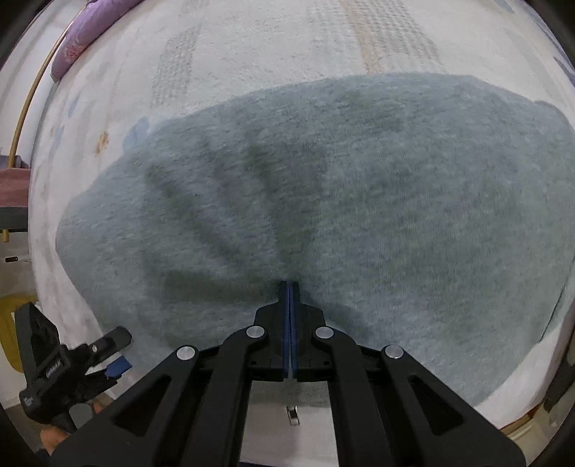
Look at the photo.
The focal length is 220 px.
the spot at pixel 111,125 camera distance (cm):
17
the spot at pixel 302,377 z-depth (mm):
74
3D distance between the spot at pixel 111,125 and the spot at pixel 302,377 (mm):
296
